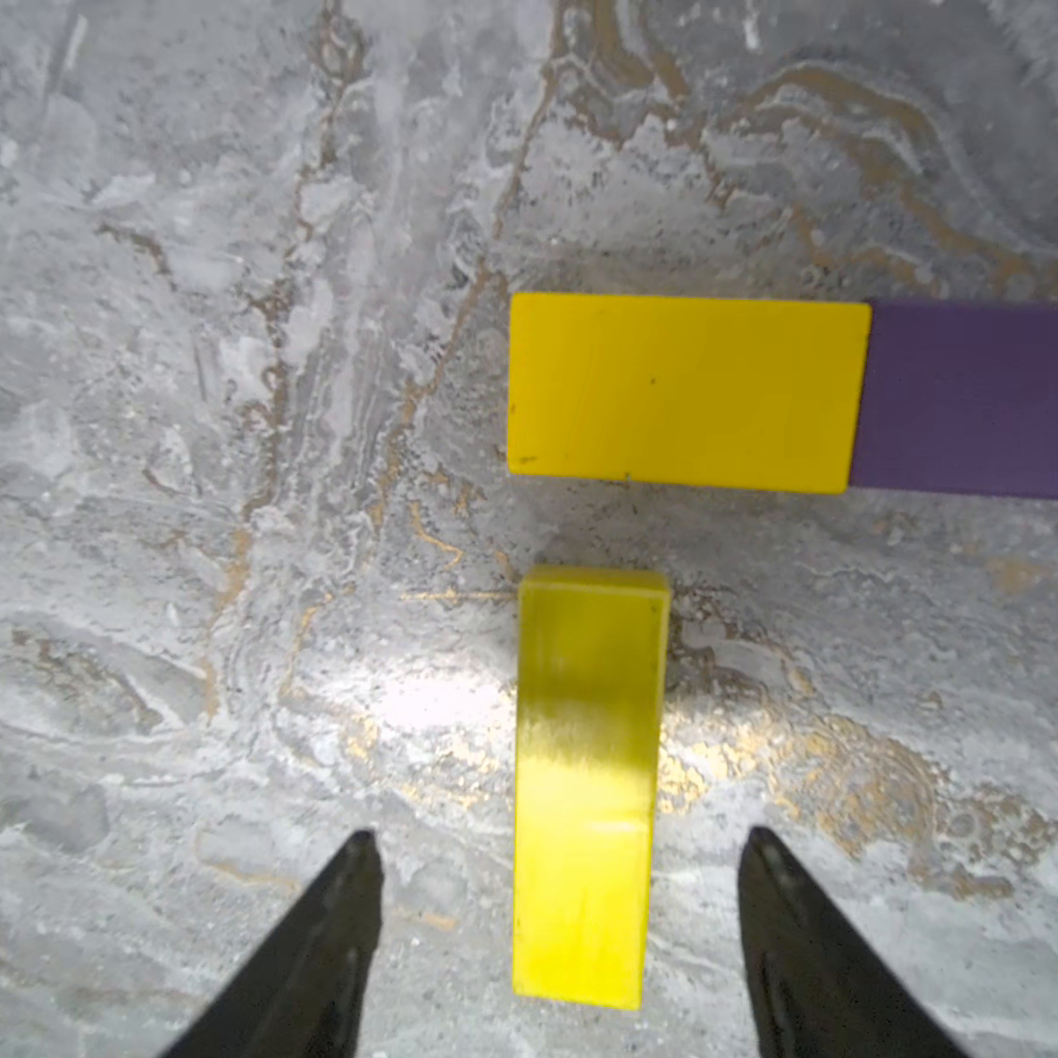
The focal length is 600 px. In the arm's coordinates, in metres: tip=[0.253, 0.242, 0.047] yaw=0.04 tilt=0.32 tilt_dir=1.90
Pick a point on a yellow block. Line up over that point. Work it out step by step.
Yellow block: at (589, 789)
Spot straight below the gripper: (581, 772)
Gap right in the image ≈ 0.002 m
Gap up in the image ≈ -0.003 m
Image right, in the arm's axes = (cos(yaw), sin(yaw)) = (cos(0.04), sin(0.04)) = (0.999, 0.040)
Image up, in the arm's axes = (-sin(yaw), cos(yaw)) = (-0.040, 0.999)
Move = gap right × image right + gap up × image up = 0.002 × (0.999, 0.040) + (-0.003) × (-0.040, 0.999) = (0.002, -0.003) m
Target = tip + move = (0.253, 0.242) + (0.002, -0.003) = (0.255, 0.239) m
Length of the move = √(0.002² + (-0.003)²) = 0.004 m
Already lined up (within 0.02 m)? 0.004 < 0.02, so yes
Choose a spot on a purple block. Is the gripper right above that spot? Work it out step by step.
Purple block: at (1050, 404)
Spot straight below the gripper: (581, 772)
Gap right in the image ≈ 0.078 m
Gap up in the image ≈ 0.068 m
Image right, in the arm's axes = (cos(yaw), sin(yaw)) = (cos(0.04), sin(0.04)) = (0.999, 0.040)
Image up, in the arm's axes = (-sin(yaw), cos(yaw)) = (-0.040, 0.999)
Move = gap right × image right + gap up × image up = 0.078 × (0.999, 0.040) + 0.068 × (-0.040, 0.999) = (0.075, 0.071) m
Target = tip + move = (0.253, 0.242) + (0.075, 0.071) = (0.328, 0.313) m
Length of the move = √(0.075² + 0.071²) = 0.103 m
Lined up (within 0.02 m)? 0.103 ≥ 0.02, so no
